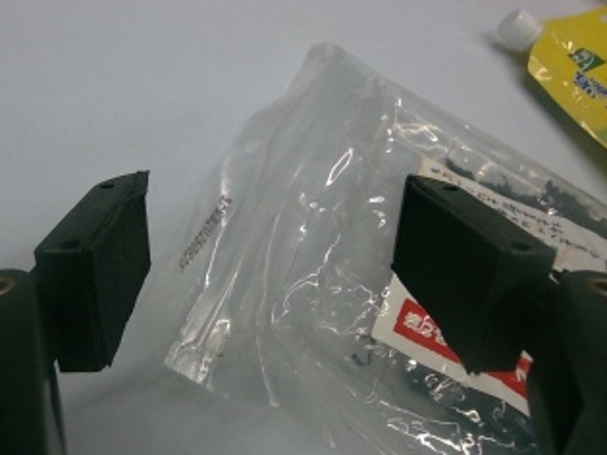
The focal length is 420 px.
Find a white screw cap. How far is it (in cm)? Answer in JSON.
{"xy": [521, 27], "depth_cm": 27.7}
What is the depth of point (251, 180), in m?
0.180
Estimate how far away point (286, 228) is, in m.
0.172
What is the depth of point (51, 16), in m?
0.199
